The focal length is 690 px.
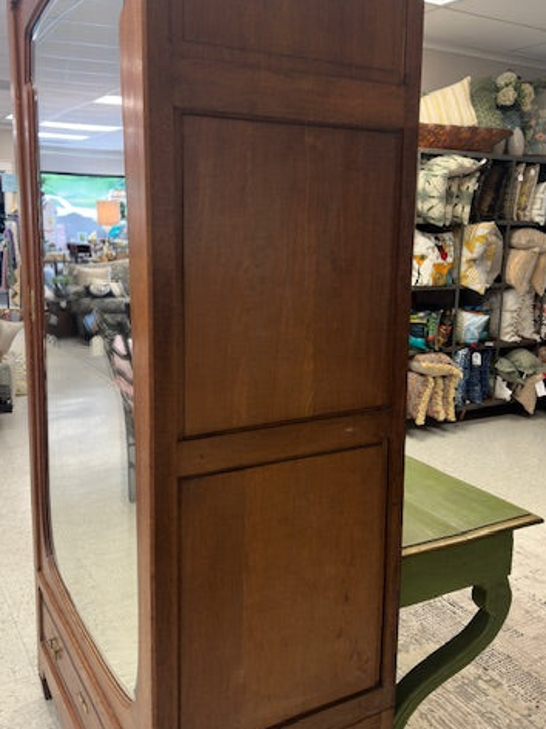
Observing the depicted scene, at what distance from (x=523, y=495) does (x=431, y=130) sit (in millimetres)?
2462

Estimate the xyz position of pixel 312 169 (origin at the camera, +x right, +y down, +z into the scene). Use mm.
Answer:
(70, -349, 1225)

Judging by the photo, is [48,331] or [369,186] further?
[48,331]

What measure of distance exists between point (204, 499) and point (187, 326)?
32 centimetres

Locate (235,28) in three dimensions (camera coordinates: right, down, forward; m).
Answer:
(-0.06, -0.54, 1.10)

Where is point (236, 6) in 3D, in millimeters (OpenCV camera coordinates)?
(-59, -578, 1098)

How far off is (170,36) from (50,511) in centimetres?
151

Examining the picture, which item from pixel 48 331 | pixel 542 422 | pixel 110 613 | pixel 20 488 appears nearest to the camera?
pixel 110 613

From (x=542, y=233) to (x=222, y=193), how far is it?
4906mm

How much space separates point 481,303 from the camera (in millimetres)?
5542

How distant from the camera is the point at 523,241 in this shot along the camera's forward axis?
5425 mm

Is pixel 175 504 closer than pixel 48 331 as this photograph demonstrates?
Yes

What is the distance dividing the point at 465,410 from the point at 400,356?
4.18 meters

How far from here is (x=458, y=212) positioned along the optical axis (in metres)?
4.91

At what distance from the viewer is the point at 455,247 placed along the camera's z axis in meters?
5.14

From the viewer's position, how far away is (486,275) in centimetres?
523

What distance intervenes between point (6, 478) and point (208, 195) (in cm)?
347

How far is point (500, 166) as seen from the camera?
5281 millimetres

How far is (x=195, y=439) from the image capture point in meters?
1.21

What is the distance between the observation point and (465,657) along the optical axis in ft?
6.09

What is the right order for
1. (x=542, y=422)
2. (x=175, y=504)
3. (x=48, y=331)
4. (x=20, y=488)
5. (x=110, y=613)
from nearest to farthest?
(x=175, y=504), (x=110, y=613), (x=48, y=331), (x=20, y=488), (x=542, y=422)

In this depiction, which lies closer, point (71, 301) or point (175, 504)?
point (175, 504)

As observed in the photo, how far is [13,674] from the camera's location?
2.42 meters
